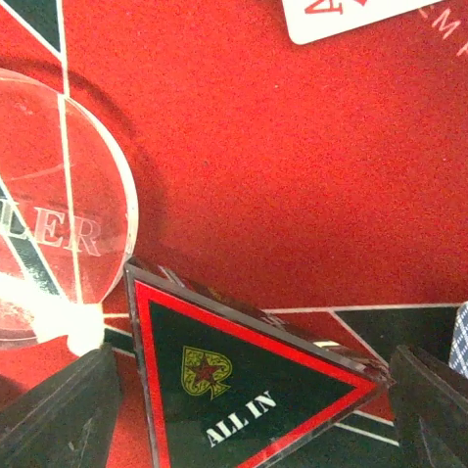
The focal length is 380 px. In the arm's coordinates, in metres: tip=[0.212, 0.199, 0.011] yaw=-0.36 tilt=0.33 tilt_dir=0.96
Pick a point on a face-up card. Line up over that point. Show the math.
Face-up card: pixel (314, 18)
Spot straight below the gripper: (252, 367)
Error right in the picture ≈ 0.014 m
Error up in the picture ≈ 0.082 m
Picture right, in the arm's axes = (cos(yaw), sin(yaw)) = (cos(-0.36), sin(-0.36)) = (0.936, -0.352)
Picture up, in the arm's axes = (-sin(yaw), cos(yaw)) = (0.352, 0.936)
Move = error right × picture right + error up × picture up = 0.014 × (0.936, -0.352) + 0.082 × (0.352, 0.936) = (0.042, 0.072) m
New position = tip + move = (0.212, 0.199) + (0.042, 0.072) = (0.254, 0.271) m
Length of the move = √(0.042² + 0.072²) = 0.083 m
Already lined up (within 0.02 m)? 0.083 ≥ 0.02, so no
